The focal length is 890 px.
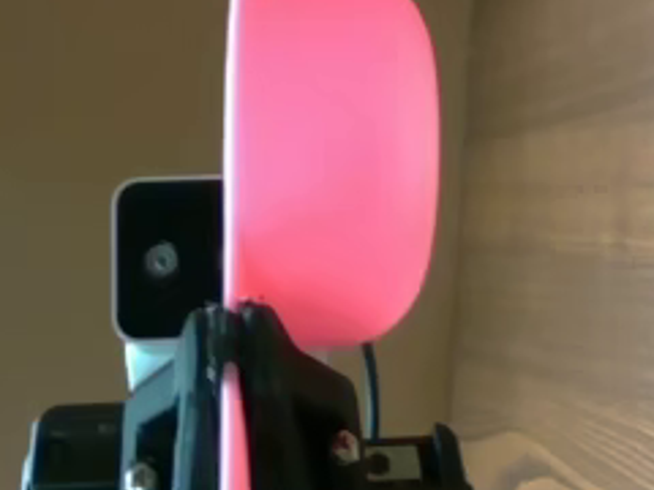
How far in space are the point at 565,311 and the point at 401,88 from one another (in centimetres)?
65.3

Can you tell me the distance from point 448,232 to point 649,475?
359 mm

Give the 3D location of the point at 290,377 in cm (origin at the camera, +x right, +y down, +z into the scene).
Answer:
(-0.6, 2.0, 13.0)

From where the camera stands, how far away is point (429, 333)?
0.940m

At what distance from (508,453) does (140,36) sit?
522 millimetres

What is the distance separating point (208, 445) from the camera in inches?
4.77

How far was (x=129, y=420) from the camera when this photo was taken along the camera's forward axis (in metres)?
0.182

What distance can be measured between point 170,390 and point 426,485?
0.224ft

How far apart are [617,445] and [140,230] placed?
0.560 m

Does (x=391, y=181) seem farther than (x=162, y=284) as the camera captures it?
No

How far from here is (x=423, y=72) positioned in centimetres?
13.8

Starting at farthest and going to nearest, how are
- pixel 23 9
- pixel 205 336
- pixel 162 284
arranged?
1. pixel 23 9
2. pixel 162 284
3. pixel 205 336

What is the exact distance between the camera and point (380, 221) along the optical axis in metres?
0.131

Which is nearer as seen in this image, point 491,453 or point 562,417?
point 562,417

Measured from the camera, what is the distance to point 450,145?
93.6 centimetres

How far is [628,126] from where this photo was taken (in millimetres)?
689

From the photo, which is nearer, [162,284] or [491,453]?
[162,284]

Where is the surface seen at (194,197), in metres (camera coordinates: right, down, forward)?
(-0.033, -0.012, 0.218)

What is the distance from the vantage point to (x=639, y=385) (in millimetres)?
663

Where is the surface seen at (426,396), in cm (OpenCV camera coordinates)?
(10.5, 16.2, 94.7)

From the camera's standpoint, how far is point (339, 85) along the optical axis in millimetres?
133

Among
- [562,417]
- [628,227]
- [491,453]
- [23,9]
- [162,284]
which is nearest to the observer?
[162,284]

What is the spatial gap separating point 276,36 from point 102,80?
0.735 meters
